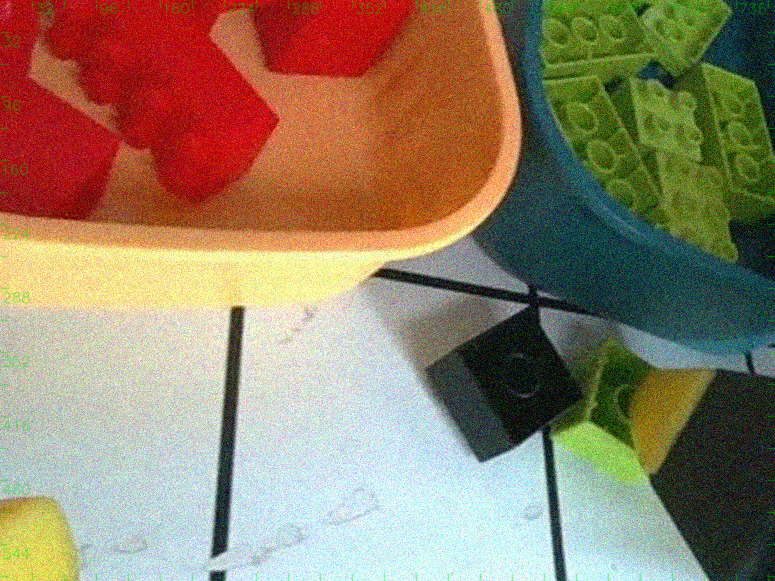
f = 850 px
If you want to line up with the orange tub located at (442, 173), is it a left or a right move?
Left
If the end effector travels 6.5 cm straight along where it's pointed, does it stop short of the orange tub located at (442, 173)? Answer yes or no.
Yes
